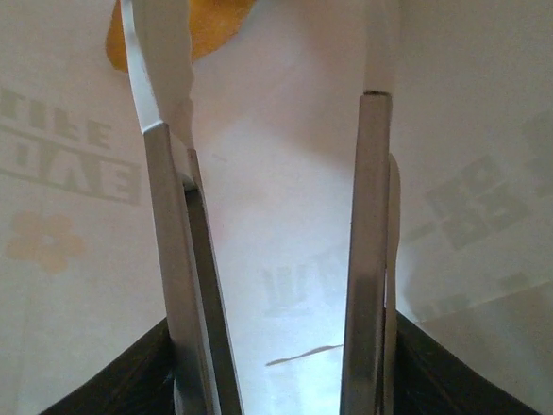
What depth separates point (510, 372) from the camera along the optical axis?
156mm

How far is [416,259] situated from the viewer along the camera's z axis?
0.559 ft

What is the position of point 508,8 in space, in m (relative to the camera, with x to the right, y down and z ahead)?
(0.082, -0.070, 0.129)

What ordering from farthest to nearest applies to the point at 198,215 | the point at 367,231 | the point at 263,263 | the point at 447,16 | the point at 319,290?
1. the point at 263,263
2. the point at 319,290
3. the point at 447,16
4. the point at 198,215
5. the point at 367,231

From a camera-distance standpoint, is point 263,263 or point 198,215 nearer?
point 198,215

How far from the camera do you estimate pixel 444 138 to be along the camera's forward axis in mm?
152

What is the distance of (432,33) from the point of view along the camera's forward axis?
5.70 inches

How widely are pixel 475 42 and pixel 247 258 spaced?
0.167 meters

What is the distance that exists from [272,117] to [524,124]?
0.117m

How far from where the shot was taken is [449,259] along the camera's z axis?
161 millimetres

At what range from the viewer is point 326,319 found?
210 millimetres

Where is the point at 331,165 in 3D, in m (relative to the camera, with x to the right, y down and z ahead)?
(0.028, -0.021, 0.186)

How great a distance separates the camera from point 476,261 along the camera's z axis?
0.509 ft

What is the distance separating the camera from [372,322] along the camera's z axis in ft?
0.249

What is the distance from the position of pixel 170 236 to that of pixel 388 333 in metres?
0.055

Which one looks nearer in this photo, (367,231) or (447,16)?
(367,231)

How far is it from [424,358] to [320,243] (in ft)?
0.434

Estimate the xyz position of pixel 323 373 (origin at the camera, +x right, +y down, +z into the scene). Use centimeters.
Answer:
(2.8, 10.0, 22.0)

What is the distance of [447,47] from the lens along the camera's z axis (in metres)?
0.143

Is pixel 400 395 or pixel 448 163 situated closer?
pixel 400 395

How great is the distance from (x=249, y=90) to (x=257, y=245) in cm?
9.3

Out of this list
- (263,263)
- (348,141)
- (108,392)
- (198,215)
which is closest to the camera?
(108,392)

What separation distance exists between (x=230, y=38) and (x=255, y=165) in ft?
0.241
